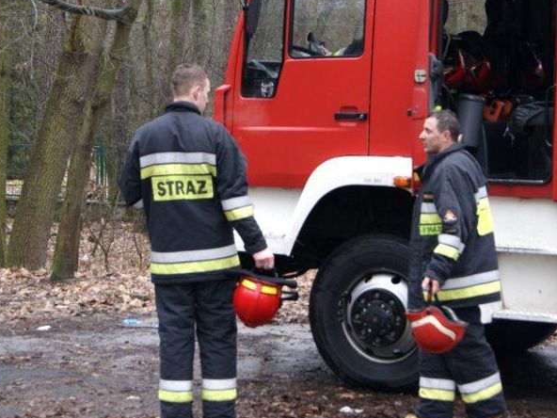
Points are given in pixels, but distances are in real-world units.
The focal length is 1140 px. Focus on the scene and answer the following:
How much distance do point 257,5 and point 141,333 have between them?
3251 mm

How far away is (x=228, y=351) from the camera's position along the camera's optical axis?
596 centimetres

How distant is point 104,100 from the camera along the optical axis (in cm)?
1397

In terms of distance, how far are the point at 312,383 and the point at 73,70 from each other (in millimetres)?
7011

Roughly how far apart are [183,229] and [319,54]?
1.82 metres

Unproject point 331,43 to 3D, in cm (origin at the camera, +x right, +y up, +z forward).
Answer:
(33, 104, 714)

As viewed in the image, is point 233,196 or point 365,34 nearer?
point 233,196

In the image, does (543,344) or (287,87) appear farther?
(543,344)

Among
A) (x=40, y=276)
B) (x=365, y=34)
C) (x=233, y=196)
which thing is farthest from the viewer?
(x=40, y=276)

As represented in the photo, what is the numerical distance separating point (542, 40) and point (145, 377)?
3404mm

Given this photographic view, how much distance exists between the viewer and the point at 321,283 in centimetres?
717

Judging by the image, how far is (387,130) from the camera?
6.89m

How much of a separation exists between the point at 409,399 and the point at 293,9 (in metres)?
2.53

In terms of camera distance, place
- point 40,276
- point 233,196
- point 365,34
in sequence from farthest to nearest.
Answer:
point 40,276 → point 365,34 → point 233,196

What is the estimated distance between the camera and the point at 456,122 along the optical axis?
6.07 m

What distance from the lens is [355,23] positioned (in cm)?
701

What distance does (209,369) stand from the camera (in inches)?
234

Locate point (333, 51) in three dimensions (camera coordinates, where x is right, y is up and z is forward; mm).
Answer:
(346, 991, 7129)

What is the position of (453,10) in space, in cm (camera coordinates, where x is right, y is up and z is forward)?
(116, 132, 757)

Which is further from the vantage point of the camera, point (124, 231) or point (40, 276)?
point (124, 231)

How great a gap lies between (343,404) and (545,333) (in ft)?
6.90

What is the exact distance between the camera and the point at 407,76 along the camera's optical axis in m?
6.83

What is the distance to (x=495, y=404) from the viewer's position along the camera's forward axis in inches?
238
